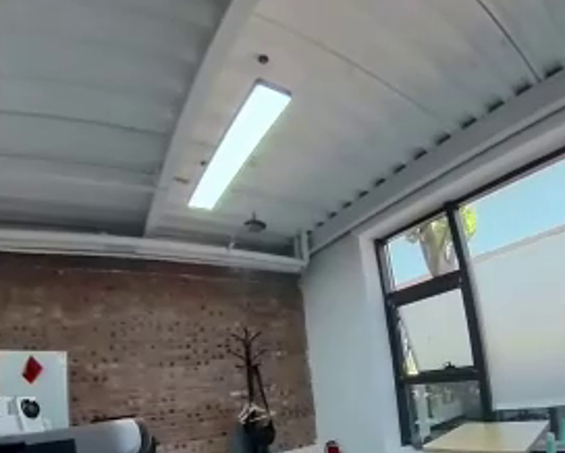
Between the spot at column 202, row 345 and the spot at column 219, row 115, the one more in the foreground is the spot at column 219, row 115.
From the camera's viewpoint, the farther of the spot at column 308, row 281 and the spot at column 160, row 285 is the spot at column 308, row 281.
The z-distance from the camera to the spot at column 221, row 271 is 11.5 feet.
